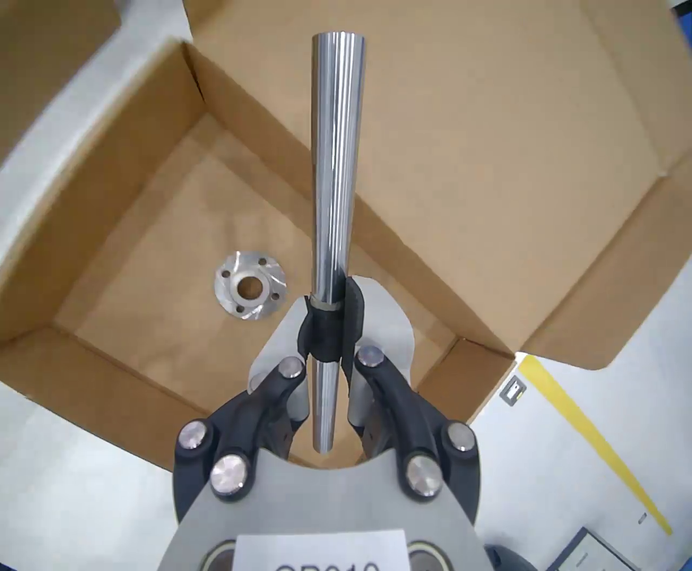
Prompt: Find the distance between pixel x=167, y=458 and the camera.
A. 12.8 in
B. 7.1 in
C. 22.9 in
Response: B.

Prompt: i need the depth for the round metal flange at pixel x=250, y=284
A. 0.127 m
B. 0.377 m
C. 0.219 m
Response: C.

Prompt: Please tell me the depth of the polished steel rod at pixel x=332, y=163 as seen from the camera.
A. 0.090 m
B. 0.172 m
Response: A.

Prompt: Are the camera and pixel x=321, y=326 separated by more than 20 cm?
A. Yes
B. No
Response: B.

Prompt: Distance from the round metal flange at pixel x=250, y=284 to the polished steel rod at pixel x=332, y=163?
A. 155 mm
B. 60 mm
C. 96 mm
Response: A.

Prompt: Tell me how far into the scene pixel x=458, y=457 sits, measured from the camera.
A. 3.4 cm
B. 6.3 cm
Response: B.

